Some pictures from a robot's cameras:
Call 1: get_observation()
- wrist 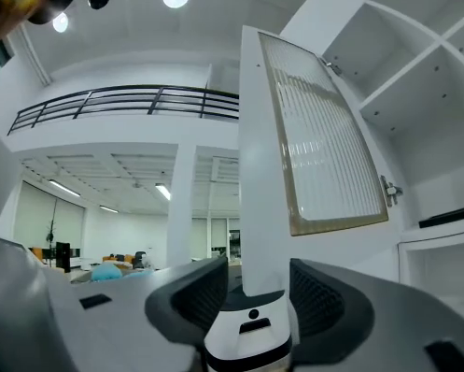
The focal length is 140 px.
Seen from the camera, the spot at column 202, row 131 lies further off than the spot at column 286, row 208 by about 172.4 cm.
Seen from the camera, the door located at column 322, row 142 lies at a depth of 17.6 cm.
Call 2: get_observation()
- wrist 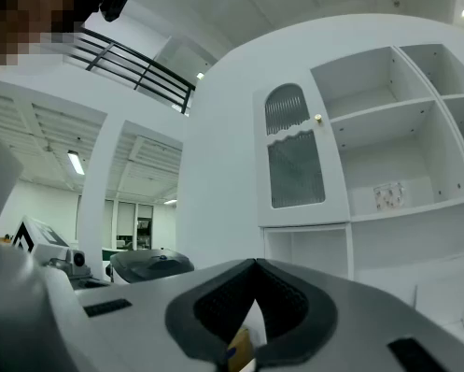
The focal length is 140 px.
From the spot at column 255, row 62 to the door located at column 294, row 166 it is 139.2 cm.
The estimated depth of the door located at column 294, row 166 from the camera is 42.7 cm.
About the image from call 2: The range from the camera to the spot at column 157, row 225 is 550.8 cm.
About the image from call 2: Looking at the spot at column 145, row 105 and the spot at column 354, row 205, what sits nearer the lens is the spot at column 354, row 205.
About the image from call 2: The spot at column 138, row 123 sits 153.7 cm from the camera.
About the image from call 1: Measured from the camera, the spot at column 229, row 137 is 185.9 cm away.
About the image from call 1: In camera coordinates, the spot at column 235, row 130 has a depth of 191.4 cm.
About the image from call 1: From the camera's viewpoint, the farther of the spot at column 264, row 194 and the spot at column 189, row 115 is the spot at column 189, row 115.
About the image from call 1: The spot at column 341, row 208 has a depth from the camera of 14.1 cm.
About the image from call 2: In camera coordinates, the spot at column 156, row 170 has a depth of 298.2 cm.
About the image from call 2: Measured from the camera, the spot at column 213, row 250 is 99.4 cm away.
